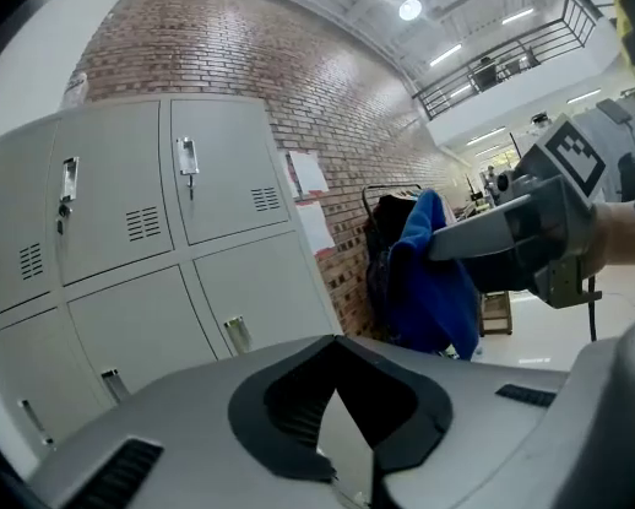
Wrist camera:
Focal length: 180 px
<question>For this image, determine the depth of pixel <281, 160>. Give it in millimetres. Digits only.</question>
<answer>1017</answer>
<question>depth check: pixel <305, 112> beyond pixel <254, 249>? Answer yes or no.</question>
<answer>yes</answer>
<question>Looking at this photo, what's the depth of pixel <326, 85> in millimetres? Digits only.</question>
<answer>1420</answer>
<question>Tell me if pixel <281, 315> is nearer to the camera than 1000 millimeters. Answer yes or no.</question>
<answer>yes</answer>
<question>Which one is more distant from the lens: pixel <331, 79> or pixel <446, 178>?</question>
<answer>pixel <446, 178></answer>
<question>How far from pixel <305, 112> is pixel <331, 79> in millimetres? Digits only.</question>
<answer>870</answer>
<question>Measure pixel <326, 85> to pixel <281, 315>, straight line. Give it in millimetres. Digits only.</question>
<answer>2076</answer>
